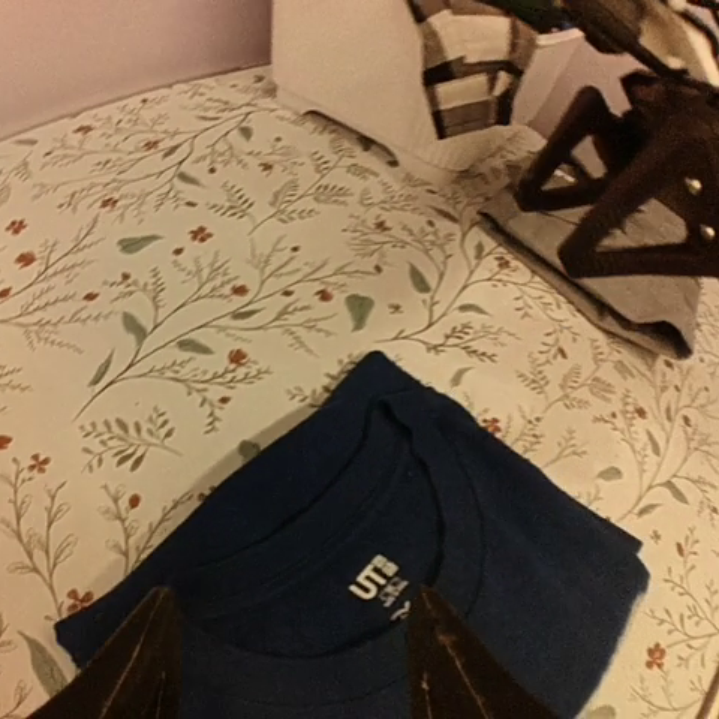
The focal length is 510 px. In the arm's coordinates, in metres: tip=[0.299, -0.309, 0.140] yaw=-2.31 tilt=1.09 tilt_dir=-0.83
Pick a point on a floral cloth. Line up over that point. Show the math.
Floral cloth: pixel (75, 321)
Where the gripper would land: (247, 647)
Offset right in the image: about -0.113 m
Offset up in the image: about 0.177 m
Image right, in the arm's axes = (cos(yaw), sin(yaw)) = (cos(-2.31), sin(-2.31)) = (-0.674, -0.739)
Image up, in the arm's axes = (-sin(yaw), cos(yaw)) = (0.739, -0.674)
Move = offset right * image right + offset up * image up = -0.113 * (-0.674, -0.739) + 0.177 * (0.739, -0.674) = (0.207, -0.036) m
New position = tip + move = (0.299, -0.309) + (0.207, -0.036) = (0.506, -0.345) m
Length of the move = sqrt(0.207^2 + (-0.036)^2) = 0.210 m
Lined up before moving (within 0.02 m)? 0.210 >= 0.02, so no
